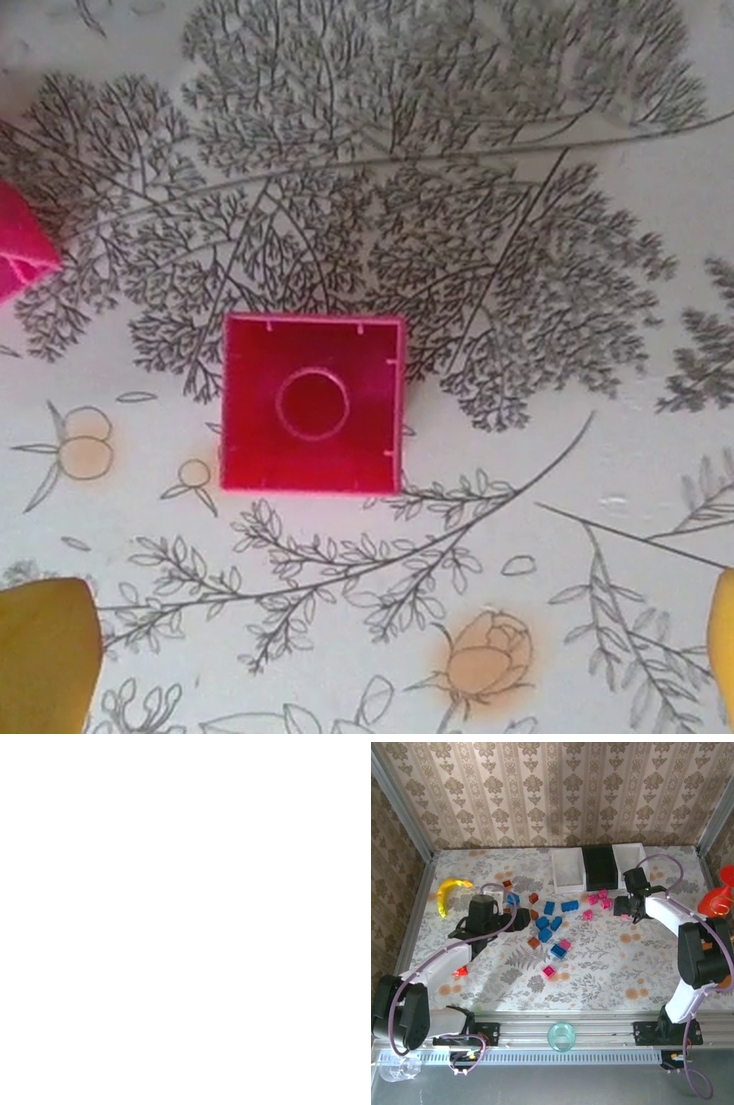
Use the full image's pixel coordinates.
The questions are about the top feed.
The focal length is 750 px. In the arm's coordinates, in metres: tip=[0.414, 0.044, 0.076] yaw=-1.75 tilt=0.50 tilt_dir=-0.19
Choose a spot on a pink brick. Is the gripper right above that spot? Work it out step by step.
Pink brick: pixel (316, 404)
Going straight down, the gripper lands at: (399, 519)
Offset right in the image: about -0.015 m
Offset up in the image: about 0.025 m
Image right, in the arm's axes = (cos(yaw), sin(yaw)) = (cos(-1.75), sin(-1.75)) = (-0.178, -0.984)
Image up, in the arm's axes = (-sin(yaw), cos(yaw)) = (0.984, -0.178)
Move = offset right * image right + offset up * image up = -0.015 * (-0.178, -0.984) + 0.025 * (0.984, -0.178) = (0.027, 0.010) m
New position = tip + move = (0.414, 0.044) + (0.027, 0.010) = (0.441, 0.054) m
Distance to move = sqrt(0.027^2 + 0.010^2) = 0.029 m
Lined up (within 0.02 m)? 0.029 >= 0.02, so no
